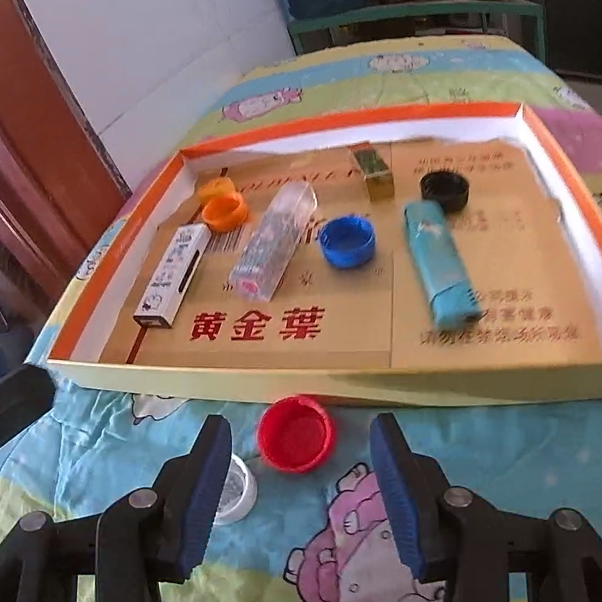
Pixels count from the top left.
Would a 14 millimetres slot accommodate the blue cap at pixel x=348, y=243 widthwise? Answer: No
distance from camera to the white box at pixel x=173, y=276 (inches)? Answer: Roughly 8.9 inches from the viewpoint.
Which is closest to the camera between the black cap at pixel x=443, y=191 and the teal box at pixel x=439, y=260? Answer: The nearer one is the teal box.
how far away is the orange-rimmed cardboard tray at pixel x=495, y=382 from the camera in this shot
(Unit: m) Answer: 0.125 metres or so.
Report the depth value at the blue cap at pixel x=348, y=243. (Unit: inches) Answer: Its depth is about 8.2 inches.
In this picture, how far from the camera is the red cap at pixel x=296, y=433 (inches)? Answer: The depth is 6.0 inches.
